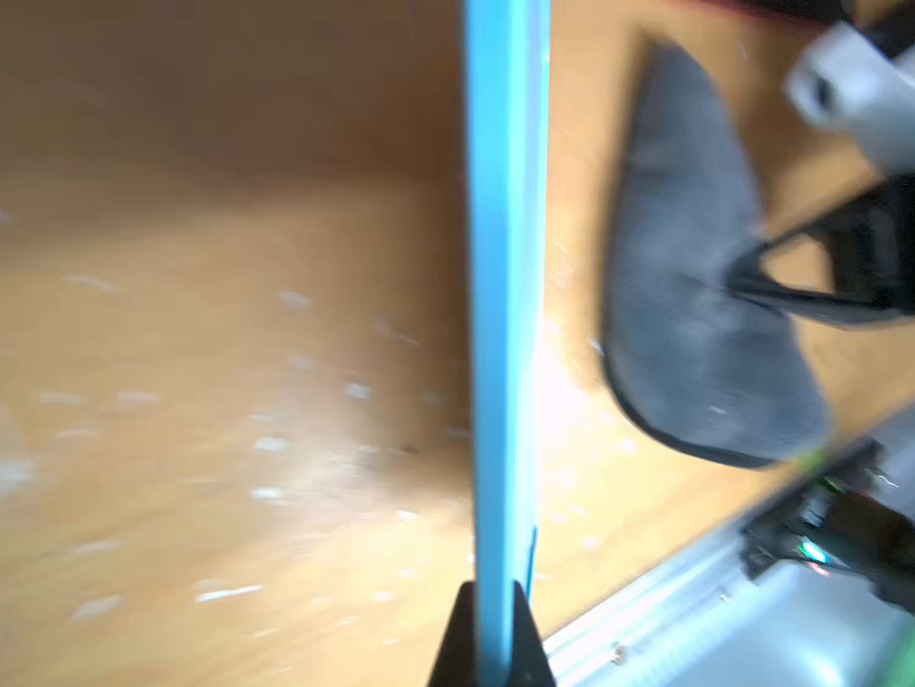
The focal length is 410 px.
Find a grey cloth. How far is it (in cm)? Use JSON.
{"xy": [712, 380], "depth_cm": 23.8}
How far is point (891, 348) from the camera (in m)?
0.42
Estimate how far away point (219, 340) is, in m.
0.19
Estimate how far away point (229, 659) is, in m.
0.23
